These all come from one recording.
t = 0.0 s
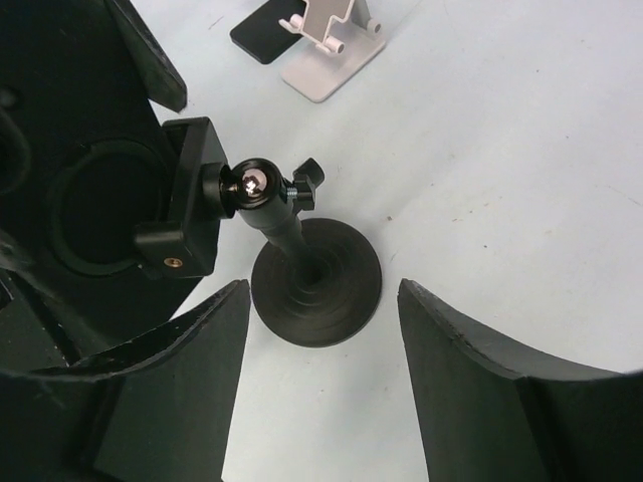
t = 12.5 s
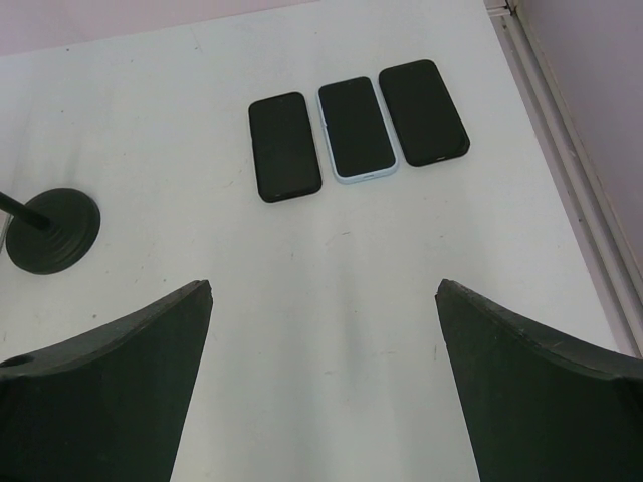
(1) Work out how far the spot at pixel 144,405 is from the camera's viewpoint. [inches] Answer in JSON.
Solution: {"value_in": 3.8}
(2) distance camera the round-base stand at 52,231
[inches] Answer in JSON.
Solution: {"value_in": 18.0}
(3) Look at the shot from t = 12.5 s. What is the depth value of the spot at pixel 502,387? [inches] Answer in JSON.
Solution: {"value_in": 3.7}
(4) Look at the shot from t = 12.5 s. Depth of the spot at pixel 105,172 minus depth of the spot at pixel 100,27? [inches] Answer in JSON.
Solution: {"value_in": -3.4}
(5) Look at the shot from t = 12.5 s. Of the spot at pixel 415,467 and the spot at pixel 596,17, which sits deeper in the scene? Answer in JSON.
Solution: {"value": "spot at pixel 596,17"}
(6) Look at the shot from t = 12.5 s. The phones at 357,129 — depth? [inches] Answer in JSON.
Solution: {"value_in": 18.6}
